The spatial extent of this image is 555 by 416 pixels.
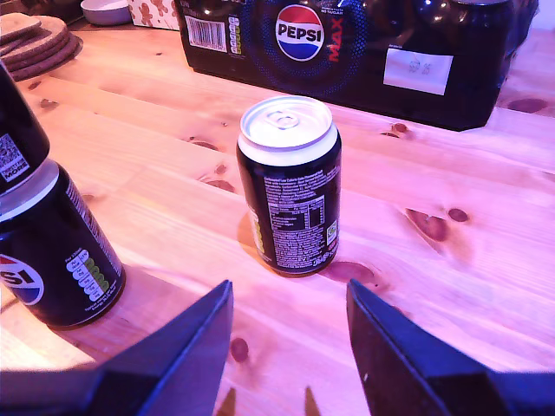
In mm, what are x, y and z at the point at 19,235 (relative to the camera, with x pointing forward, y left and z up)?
(208, 139, -13)

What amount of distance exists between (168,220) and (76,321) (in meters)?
0.109

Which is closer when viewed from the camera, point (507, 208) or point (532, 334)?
point (532, 334)

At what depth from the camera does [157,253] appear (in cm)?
31.5

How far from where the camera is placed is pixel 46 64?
585 millimetres

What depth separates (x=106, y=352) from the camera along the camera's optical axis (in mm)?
258

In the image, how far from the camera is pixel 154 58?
58.5cm

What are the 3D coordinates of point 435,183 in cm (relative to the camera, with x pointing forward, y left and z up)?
(34.6, -13.4, 2.4)

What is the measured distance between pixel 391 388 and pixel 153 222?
11.27 inches

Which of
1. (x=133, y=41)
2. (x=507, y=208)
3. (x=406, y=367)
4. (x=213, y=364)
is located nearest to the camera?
(x=406, y=367)

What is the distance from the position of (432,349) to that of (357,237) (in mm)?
225

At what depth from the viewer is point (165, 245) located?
32.0cm

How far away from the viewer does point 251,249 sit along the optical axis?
0.310 metres

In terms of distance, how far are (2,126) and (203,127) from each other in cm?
26.4

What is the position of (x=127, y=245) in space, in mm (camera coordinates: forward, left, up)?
(323, 128, -29)

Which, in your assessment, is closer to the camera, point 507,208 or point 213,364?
point 213,364

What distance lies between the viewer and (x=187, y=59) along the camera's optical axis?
0.533 meters

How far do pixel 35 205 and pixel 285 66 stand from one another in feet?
1.054

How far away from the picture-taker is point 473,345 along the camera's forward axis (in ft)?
0.791

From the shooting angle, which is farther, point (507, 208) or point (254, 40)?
point (254, 40)

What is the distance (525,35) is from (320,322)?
0.350 m

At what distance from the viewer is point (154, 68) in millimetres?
563

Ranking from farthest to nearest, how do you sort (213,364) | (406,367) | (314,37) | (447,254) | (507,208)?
(314,37) → (507,208) → (447,254) → (213,364) → (406,367)
